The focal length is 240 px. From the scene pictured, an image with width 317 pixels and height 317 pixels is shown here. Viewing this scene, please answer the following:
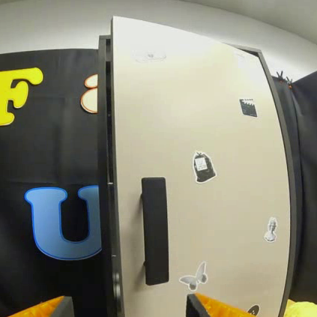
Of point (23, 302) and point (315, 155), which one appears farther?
point (315, 155)

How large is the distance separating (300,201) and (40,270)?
1.132 metres

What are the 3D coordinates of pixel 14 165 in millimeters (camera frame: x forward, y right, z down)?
(773, -529, 17)

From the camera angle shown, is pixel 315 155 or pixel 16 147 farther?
pixel 315 155

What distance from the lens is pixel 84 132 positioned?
0.880 meters

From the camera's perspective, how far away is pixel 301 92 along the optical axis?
1.071 metres

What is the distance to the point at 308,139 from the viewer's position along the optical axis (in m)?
0.976

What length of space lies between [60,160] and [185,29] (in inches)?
40.10

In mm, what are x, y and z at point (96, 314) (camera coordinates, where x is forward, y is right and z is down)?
(711, -222, 678)

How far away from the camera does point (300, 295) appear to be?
714 mm

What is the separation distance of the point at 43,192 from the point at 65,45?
79.9cm

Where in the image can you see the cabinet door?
(206, 211)

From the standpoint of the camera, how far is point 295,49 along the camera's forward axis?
1.407m

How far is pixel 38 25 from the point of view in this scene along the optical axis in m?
0.970

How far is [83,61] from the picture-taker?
3.183 ft

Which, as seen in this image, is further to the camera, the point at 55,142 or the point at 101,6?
the point at 101,6

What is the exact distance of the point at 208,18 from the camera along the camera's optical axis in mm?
1219

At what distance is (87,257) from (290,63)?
5.595ft
